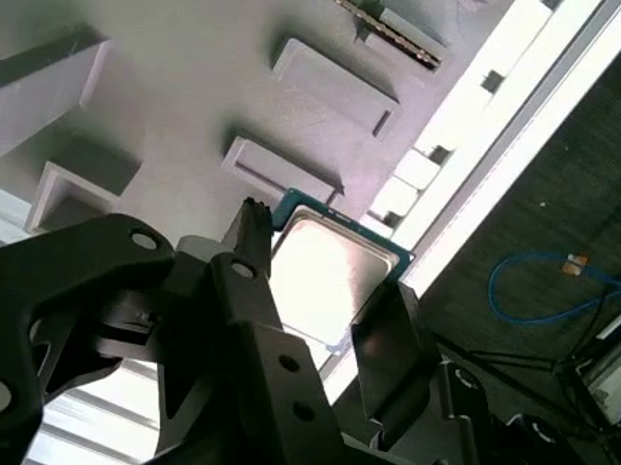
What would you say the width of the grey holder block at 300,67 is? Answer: 0.7 inches
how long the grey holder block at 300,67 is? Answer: It's about 2.2 inches long.
